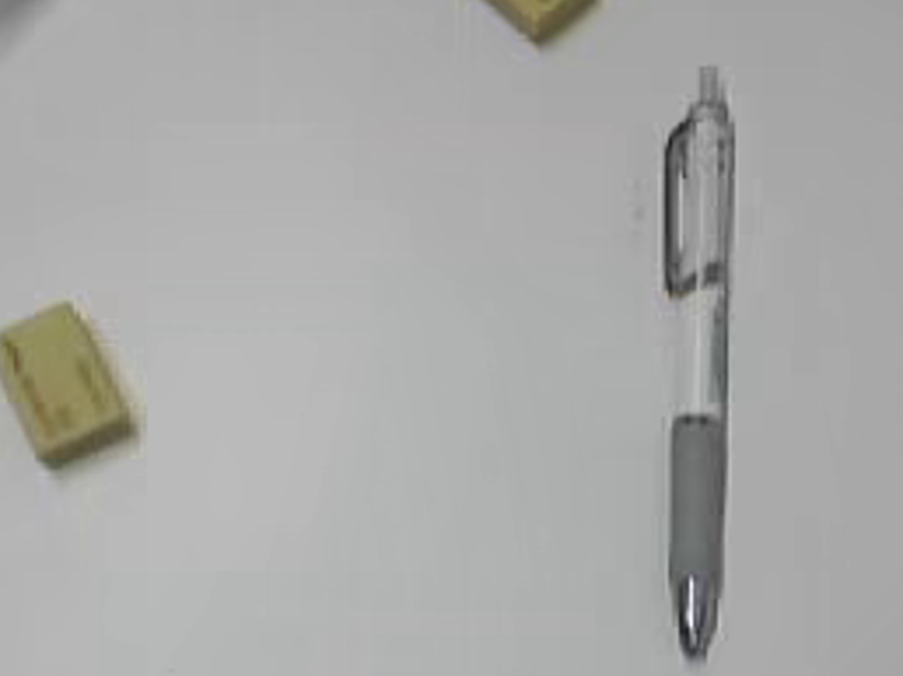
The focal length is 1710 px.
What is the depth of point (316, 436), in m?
0.394
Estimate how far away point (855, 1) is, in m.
0.432
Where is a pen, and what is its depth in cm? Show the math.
Position in the image: (701, 148)
Endpoints: (686, 656), (703, 75)
Apparent size = sqrt((703 - 686)**2 + (656 - 75)**2) = 581 px
Physical size ~ 14.3 cm
Depth = focal length * physical size / apparent size = 1710 * 14.3 / 581 = 42.1 cm
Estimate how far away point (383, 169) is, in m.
0.415
